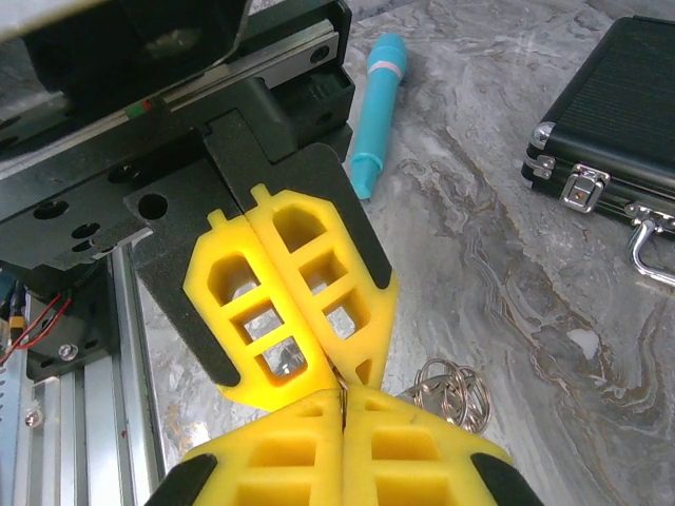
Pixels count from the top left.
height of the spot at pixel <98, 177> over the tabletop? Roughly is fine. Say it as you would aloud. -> Twenty-three centimetres
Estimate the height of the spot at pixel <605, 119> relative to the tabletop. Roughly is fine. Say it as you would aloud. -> Six centimetres
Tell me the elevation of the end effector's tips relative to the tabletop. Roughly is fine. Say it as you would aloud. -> Nineteen centimetres
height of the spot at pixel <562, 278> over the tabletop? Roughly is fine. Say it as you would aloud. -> Zero centimetres
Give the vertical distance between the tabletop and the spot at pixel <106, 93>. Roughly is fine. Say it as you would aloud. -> Twenty-four centimetres
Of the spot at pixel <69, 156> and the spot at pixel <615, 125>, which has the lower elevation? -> The spot at pixel <615, 125>
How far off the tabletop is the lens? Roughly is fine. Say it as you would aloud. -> Twenty-eight centimetres
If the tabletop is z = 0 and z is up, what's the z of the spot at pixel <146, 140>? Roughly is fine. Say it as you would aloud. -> Twenty-three centimetres
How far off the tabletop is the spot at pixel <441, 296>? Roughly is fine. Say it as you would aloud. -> Zero centimetres
